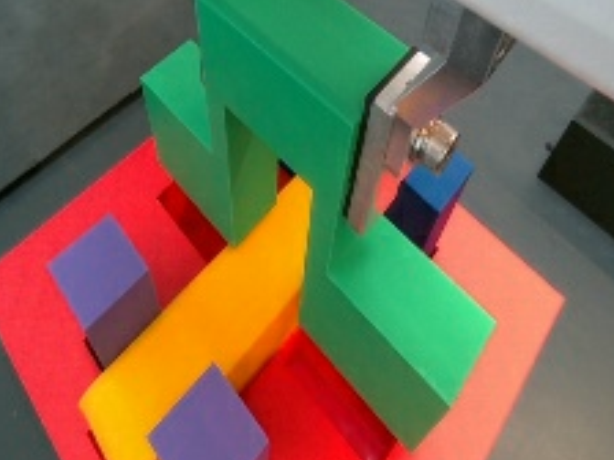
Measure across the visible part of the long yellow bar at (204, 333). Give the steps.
Physical size ≈ 4.9 cm
Opposite edges: (168, 304), (254, 375)
Size in pixels = sqrt((254 - 168)^2 + (375 - 304)^2) = 112 px
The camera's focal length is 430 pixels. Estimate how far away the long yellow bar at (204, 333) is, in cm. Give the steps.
Depth = focal length * physical size / size in pixels = 430 * 4.9 / 112 = 18.8 cm
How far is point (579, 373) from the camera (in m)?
0.27
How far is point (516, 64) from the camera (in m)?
0.41
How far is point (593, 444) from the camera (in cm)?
25.1
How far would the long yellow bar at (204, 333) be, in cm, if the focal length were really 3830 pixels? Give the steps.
Depth = focal length * physical size / size in pixels = 3830 * 4.9 / 112 = 167.6 cm
